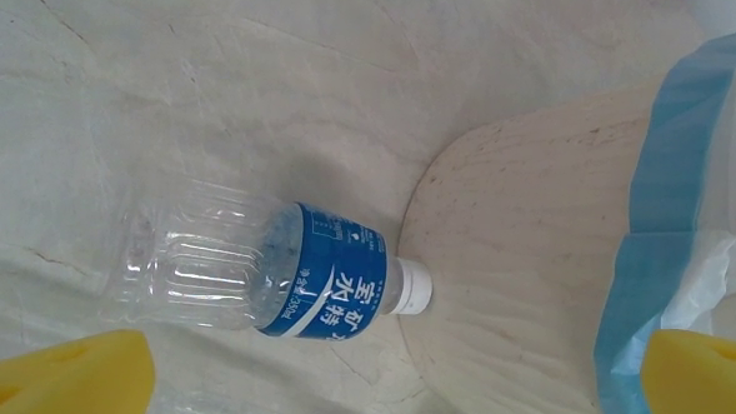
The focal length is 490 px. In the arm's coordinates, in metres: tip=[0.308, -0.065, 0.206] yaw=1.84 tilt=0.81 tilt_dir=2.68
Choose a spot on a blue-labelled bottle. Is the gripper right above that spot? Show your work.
Blue-labelled bottle: at (215, 255)
Going straight down, the gripper lands at: (180, 277)
Error right in the picture ≈ 0.017 m
Error up in the picture ≈ 0.010 m
Picture right, in the arm's axes = (cos(yaw), sin(yaw)) = (cos(1.84), sin(1.84)) = (-0.266, 0.964)
Picture up, in the arm's axes = (-sin(yaw), cos(yaw)) = (-0.964, -0.266)
Move = error right × picture right + error up × picture up = 0.017 × (-0.266, 0.964) + 0.010 × (-0.964, -0.266) = (-0.014, 0.014) m
New position = tip + move = (0.308, -0.065) + (-0.014, 0.014) = (0.294, -0.051) m
Distance to move = √((-0.014)² + 0.014²) = 0.01980 m
Lined up (within 0.02 m)? 0.01980 < 0.02, so yes
